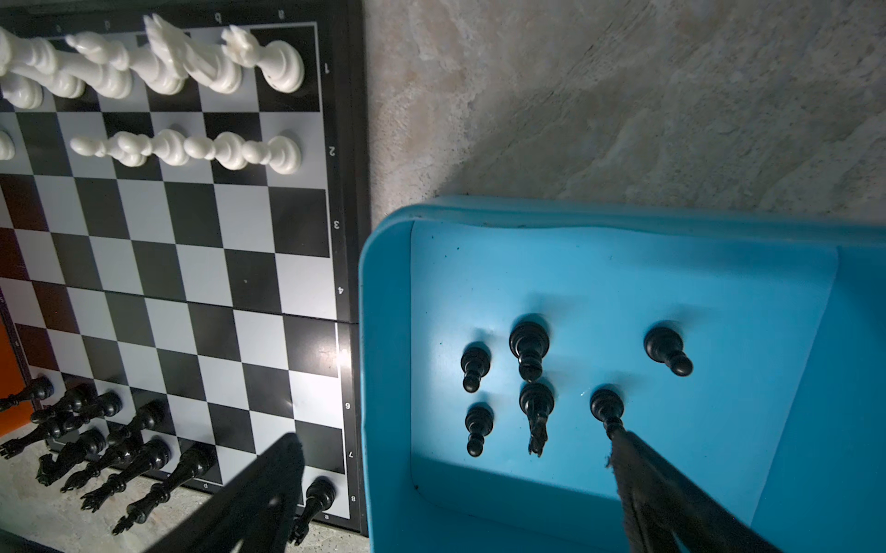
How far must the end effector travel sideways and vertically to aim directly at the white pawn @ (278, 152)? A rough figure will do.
76 millimetres left, then 70 millimetres up.
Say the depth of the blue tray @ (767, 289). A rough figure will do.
About 134 millimetres.
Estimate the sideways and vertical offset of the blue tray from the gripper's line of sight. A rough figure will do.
136 millimetres right, then 21 millimetres up.
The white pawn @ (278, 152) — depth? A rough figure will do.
About 138 millimetres.
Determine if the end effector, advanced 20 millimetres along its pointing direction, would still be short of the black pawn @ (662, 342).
Yes.
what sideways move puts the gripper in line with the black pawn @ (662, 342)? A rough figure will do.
95 millimetres right.
